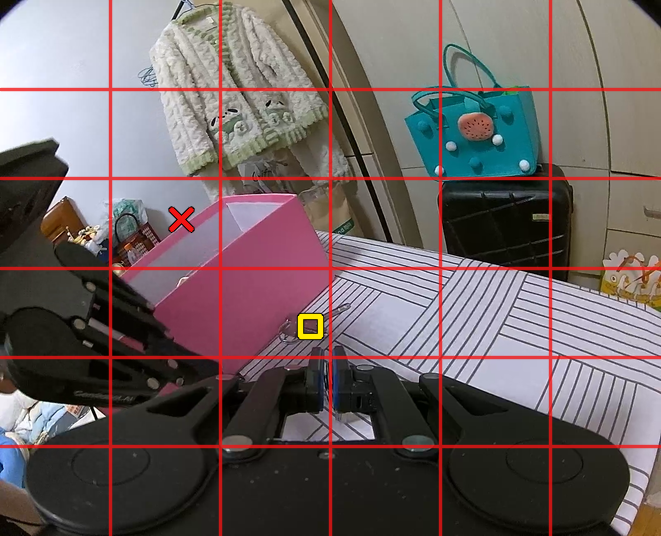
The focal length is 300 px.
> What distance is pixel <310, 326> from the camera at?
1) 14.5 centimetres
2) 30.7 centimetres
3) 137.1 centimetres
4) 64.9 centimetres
2
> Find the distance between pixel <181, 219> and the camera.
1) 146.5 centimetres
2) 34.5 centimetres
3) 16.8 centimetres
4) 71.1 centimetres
1
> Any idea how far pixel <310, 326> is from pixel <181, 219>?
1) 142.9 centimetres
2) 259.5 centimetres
1
